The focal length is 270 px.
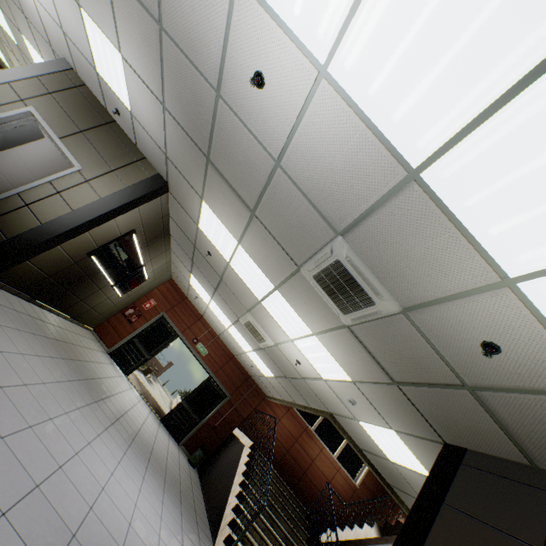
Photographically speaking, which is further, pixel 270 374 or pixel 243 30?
pixel 270 374

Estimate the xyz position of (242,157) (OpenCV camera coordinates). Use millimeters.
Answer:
(-361, -1376, 3250)

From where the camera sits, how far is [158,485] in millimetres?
4805

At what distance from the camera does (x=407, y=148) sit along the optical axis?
1.88m

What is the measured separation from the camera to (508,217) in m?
1.68

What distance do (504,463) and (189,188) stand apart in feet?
18.5

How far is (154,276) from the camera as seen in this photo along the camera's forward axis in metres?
9.54

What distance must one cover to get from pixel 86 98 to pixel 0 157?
2.61 meters

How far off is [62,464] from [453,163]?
4.32 meters

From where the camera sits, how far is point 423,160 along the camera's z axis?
1.85 m

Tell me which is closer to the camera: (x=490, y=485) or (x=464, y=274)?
(x=464, y=274)

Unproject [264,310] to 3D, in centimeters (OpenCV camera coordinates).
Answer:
(-17, 76, 557)

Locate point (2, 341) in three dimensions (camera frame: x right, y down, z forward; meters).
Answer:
(-3.40, 0.87, 3.44)

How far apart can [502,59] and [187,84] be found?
10.1 feet

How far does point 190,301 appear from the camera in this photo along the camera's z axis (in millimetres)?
10953

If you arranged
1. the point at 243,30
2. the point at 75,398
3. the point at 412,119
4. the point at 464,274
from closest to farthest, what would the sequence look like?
the point at 412,119
the point at 464,274
the point at 243,30
the point at 75,398

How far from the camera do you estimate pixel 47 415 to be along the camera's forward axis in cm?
315

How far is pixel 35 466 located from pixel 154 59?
451 centimetres

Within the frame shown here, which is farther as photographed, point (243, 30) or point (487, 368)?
point (487, 368)

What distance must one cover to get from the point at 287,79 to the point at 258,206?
5.18 ft

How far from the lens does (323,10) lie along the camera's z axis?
5.81ft

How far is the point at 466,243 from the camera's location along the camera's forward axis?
196cm

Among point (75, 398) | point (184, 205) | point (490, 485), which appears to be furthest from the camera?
point (184, 205)
